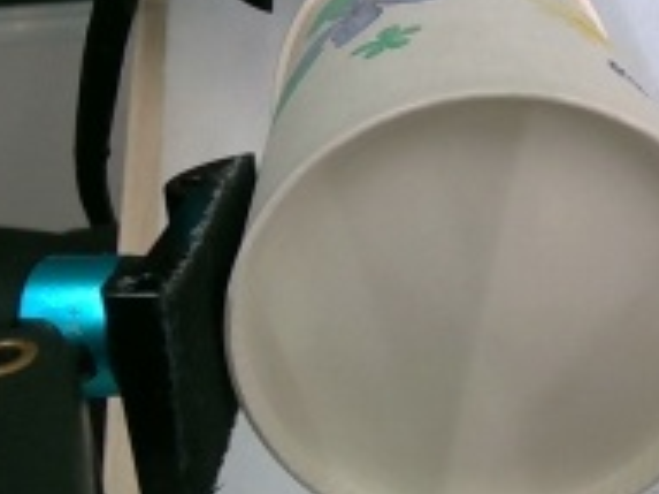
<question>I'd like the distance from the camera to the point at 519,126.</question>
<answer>Relative to the camera, the point at 519,126 sits at a depth of 72 millimetres.</answer>
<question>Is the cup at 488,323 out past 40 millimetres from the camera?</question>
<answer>Yes.</answer>
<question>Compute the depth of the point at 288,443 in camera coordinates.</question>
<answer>Looking through the camera, the point at 288,443 is about 90 millimetres away.</answer>
